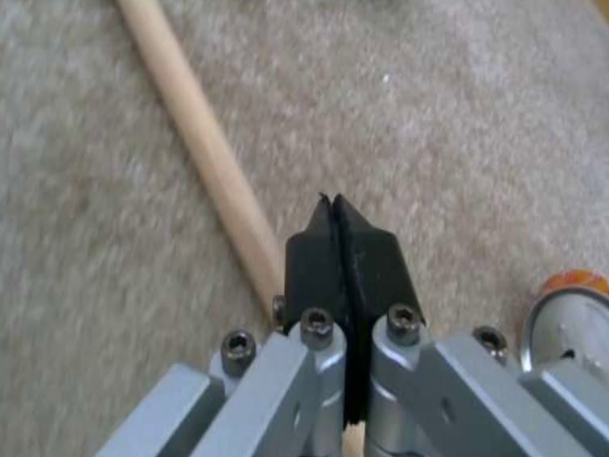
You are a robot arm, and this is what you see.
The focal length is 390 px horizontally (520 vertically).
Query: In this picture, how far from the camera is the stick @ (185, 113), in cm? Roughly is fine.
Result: 16 centimetres
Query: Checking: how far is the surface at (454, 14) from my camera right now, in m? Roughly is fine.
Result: 0.33 metres
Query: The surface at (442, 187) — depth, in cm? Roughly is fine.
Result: 24 centimetres
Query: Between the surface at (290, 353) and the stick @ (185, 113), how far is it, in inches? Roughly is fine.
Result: 4 inches
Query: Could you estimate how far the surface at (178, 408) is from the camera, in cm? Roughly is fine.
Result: 7 centimetres
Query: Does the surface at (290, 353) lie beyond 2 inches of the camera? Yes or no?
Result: yes
